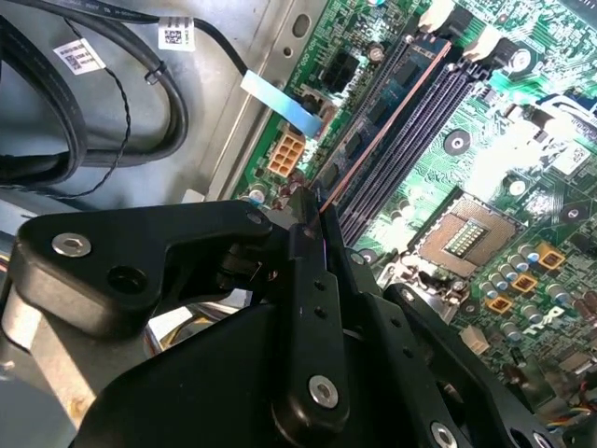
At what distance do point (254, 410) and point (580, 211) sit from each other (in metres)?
0.197

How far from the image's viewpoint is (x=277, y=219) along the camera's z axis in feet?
0.417

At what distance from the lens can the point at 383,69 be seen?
0.483ft

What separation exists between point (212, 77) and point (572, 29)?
0.493 feet

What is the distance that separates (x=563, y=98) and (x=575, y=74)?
0.75 inches

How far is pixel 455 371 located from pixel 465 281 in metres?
0.125

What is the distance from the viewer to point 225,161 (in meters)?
0.189

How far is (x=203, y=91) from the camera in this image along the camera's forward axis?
174mm

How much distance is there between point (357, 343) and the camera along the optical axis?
8.9 cm

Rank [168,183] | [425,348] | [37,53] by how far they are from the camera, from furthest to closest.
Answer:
1. [168,183]
2. [37,53]
3. [425,348]

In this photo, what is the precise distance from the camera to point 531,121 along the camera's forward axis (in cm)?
16.2

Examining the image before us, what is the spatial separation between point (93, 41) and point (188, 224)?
0.122 m

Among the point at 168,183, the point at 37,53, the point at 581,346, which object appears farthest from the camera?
the point at 581,346

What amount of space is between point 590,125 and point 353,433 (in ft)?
0.568

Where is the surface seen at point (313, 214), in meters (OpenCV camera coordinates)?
(0.006, -0.003, 0.140)

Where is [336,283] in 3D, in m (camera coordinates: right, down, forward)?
(0.010, 0.016, 0.098)

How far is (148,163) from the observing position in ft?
0.635

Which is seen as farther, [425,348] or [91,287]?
[425,348]

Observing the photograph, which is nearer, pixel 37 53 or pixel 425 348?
pixel 425 348

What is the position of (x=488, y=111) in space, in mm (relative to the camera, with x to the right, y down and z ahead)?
(84, -49, 161)

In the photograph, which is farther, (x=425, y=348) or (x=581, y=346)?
(x=581, y=346)

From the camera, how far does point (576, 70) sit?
0.495 ft

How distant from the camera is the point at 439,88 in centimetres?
15.1
